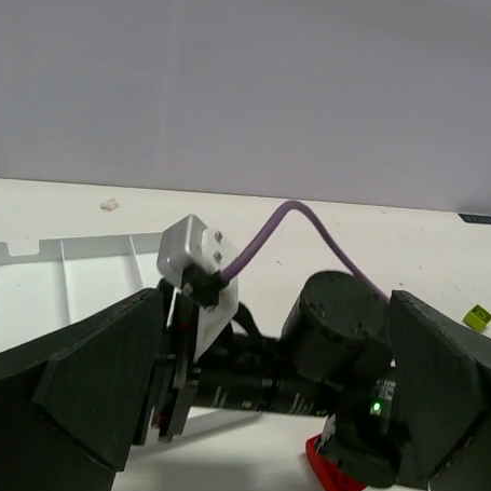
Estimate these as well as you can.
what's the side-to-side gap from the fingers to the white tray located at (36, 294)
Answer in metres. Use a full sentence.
In the left-right direction, the white tray located at (36, 294) is displaced from the claw by 0.284 metres left.
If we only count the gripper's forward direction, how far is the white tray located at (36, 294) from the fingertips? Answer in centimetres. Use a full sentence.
Measured along the approach axis, the fingertips are short of the white tray located at (36, 294) by 18.3 centimetres.
